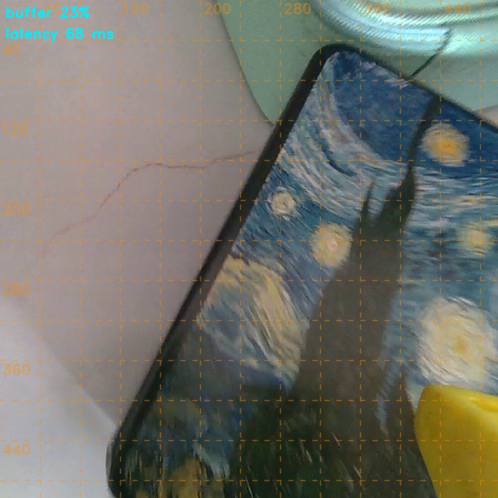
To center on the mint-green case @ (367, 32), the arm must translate right.
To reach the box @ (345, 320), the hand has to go right.
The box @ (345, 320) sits 0.127 meters from the camera.
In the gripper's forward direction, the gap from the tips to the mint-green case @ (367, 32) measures 0.111 meters.
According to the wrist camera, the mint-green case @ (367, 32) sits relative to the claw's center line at 0.080 meters up.
